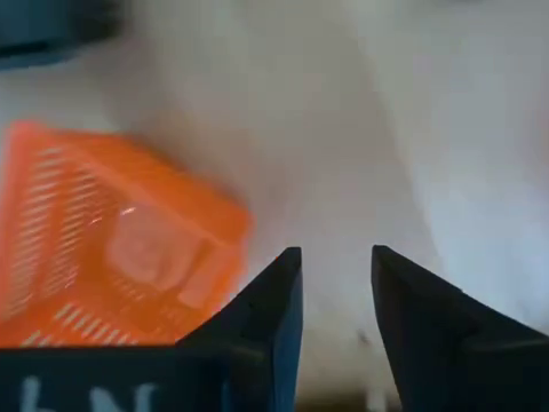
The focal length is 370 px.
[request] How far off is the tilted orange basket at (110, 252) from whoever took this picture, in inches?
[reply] about 9.6 inches
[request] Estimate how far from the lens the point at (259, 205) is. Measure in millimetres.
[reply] about 206 millimetres
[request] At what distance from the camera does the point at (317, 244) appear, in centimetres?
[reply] about 20.5 centimetres
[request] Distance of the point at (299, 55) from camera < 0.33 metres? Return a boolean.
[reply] true
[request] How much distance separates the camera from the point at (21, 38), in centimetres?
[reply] about 19.9 centimetres
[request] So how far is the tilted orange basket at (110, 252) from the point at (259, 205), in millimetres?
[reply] about 107 millimetres
